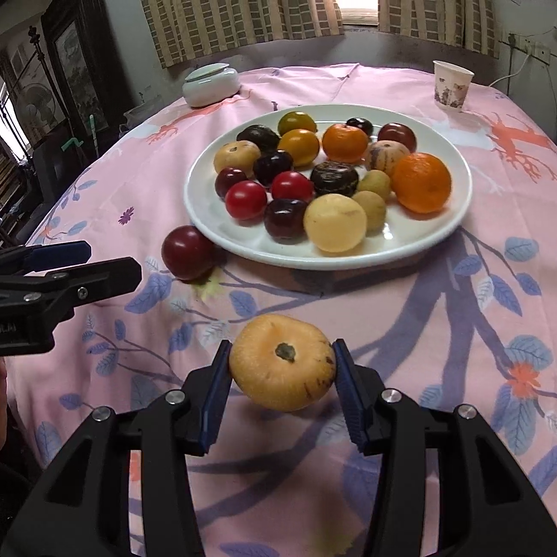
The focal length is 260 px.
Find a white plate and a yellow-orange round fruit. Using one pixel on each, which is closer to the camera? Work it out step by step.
White plate: pixel (405, 235), depth: about 17.3 cm
Yellow-orange round fruit: pixel (282, 360), depth: about 10.1 cm
Comparison: 10.1 < 17.3
Closer: yellow-orange round fruit
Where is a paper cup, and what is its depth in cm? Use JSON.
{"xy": [450, 97], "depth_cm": 29.1}
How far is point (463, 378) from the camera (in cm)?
11.6
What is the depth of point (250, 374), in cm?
9.9
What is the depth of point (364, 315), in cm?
15.3
